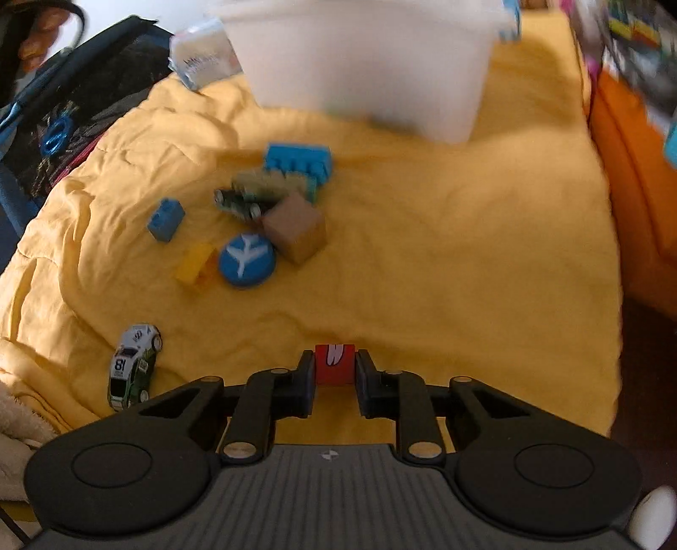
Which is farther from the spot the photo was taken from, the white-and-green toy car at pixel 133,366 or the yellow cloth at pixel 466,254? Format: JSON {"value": "yellow cloth"}
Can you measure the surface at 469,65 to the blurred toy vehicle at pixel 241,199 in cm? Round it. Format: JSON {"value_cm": 19}
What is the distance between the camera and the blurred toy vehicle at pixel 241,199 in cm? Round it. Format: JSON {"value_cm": 21}
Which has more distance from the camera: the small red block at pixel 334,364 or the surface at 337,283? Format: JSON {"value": "surface at 337,283"}
